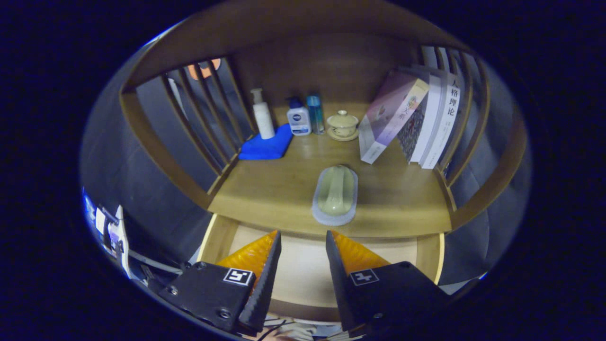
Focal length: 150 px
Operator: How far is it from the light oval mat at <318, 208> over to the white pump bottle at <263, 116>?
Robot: 0.339 meters.
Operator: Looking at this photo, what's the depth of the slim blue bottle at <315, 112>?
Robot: 0.392 meters.
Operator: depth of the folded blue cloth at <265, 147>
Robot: 0.395 meters.
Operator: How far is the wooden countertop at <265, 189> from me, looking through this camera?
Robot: 0.321 meters.
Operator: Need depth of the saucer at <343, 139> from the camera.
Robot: 0.390 meters.
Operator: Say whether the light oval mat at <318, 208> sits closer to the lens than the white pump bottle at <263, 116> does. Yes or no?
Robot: Yes.
